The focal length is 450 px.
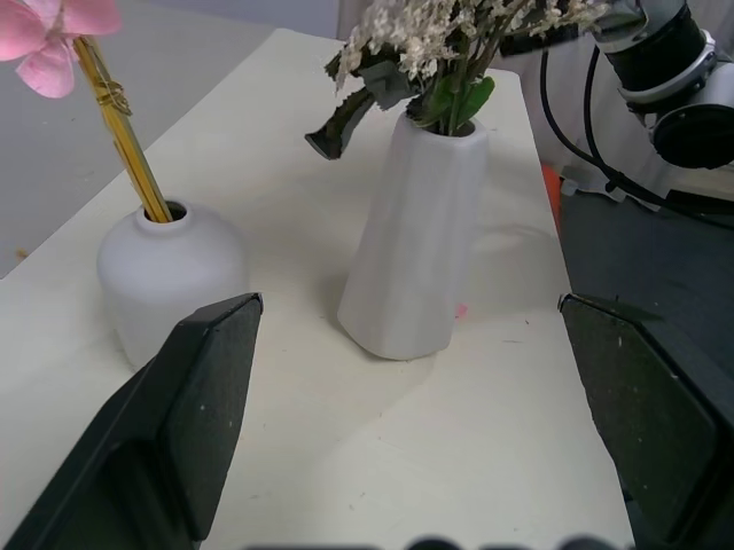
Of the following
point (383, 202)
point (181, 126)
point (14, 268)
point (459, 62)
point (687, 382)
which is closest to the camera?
point (687, 382)

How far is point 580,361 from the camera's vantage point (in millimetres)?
95

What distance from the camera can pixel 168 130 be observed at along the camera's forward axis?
46.2 cm

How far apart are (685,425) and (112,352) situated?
0.289 metres

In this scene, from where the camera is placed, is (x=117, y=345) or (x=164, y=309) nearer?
(x=164, y=309)

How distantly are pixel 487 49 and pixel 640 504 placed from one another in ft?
0.556

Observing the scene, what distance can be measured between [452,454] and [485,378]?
0.192ft

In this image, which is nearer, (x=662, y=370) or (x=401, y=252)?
(x=662, y=370)

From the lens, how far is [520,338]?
0.319 metres

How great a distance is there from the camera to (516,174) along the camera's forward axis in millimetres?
492

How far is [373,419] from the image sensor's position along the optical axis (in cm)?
26.3

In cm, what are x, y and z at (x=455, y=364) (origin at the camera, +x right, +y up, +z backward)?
(5.8, -5.8, -29.7)

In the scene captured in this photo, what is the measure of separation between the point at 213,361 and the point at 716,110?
0.403 m

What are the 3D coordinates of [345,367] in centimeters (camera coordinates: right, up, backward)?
(-1.4, -5.7, -28.6)

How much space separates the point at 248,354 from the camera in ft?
0.307

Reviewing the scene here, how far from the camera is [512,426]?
0.888ft

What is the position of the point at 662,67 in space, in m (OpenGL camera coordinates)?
(0.218, 0.156, -0.329)

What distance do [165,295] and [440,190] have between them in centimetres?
14.4

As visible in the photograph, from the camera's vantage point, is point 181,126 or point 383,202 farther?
point 181,126

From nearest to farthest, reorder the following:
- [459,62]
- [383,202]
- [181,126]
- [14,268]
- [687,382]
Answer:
[687,382] < [459,62] < [383,202] < [14,268] < [181,126]

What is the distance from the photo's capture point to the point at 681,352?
6.9 centimetres

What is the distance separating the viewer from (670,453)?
0.219 feet

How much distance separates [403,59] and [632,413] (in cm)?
15.4
